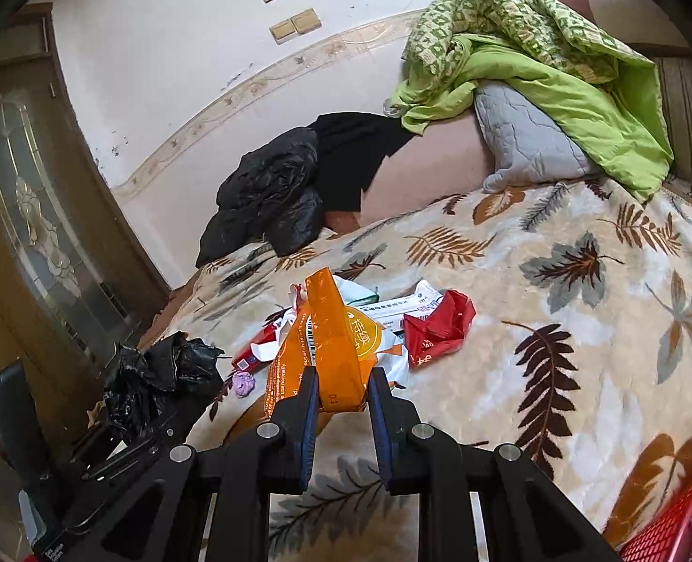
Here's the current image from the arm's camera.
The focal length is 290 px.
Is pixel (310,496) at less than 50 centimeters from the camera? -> yes
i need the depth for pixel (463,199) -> Pixel (463,199) has a depth from the camera of 60.3 centimeters.
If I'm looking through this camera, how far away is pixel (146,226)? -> The depth at pixel (146,226) is 110.7 centimeters.
